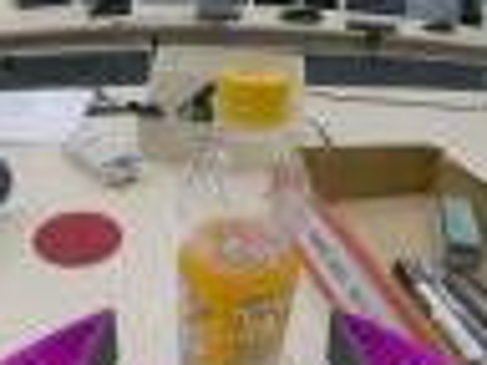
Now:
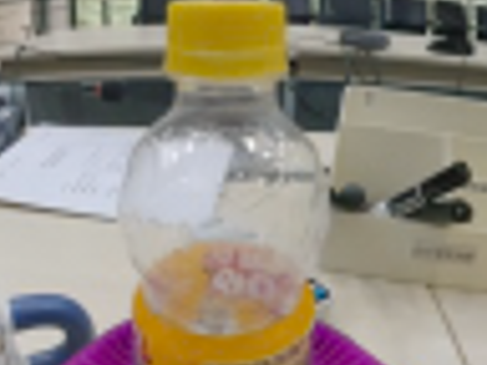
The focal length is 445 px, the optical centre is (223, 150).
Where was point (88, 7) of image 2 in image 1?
out of view
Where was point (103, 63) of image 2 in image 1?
out of view
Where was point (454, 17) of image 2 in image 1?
out of view
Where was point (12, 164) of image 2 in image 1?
out of view
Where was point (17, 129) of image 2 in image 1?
out of view
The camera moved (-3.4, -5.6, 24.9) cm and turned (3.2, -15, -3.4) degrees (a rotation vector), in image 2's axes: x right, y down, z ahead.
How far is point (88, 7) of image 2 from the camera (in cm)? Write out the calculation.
Match in image 1: out of view, so can't triangulate
Estimated depth ≈ 482.0 cm
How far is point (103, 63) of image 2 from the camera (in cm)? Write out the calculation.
Match in image 1: out of view, so can't triangulate
Estimated depth ≈ 169.1 cm
